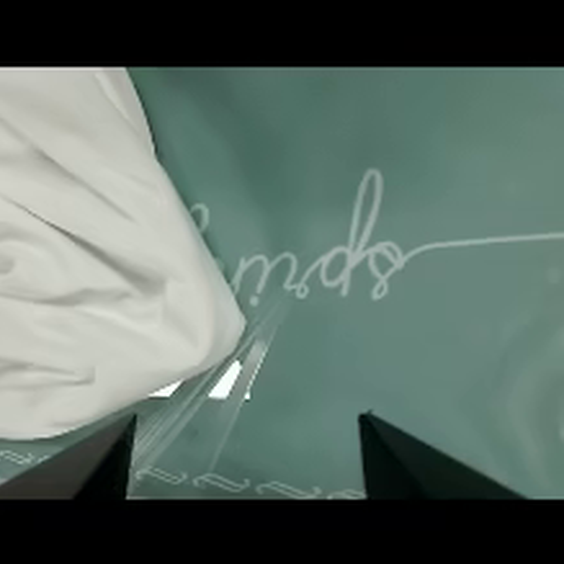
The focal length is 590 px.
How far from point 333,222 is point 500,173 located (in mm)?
58

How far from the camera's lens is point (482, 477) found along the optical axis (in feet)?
0.475

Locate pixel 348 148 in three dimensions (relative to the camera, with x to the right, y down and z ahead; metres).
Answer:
(0.023, -0.046, 0.207)

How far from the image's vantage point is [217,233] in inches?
9.32

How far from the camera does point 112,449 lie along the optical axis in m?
0.160

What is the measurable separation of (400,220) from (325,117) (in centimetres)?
4.4

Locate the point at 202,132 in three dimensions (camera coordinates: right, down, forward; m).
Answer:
(-0.029, -0.054, 0.217)

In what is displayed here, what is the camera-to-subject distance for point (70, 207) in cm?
23.2

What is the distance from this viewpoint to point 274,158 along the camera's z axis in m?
0.215

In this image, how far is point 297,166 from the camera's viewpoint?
0.214m

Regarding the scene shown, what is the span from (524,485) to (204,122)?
194 millimetres

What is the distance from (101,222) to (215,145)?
0.055m

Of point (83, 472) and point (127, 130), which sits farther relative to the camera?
point (127, 130)

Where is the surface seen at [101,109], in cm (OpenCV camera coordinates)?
(-6.6, -6.3, 21.6)

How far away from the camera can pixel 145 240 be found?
0.749 feet

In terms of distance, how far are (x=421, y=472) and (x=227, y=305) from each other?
0.112 metres

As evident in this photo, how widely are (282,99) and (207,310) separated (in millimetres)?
84

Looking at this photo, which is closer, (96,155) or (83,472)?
(83,472)

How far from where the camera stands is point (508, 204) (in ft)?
0.657

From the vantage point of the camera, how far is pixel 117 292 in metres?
0.239

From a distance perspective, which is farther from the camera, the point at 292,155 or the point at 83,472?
the point at 292,155
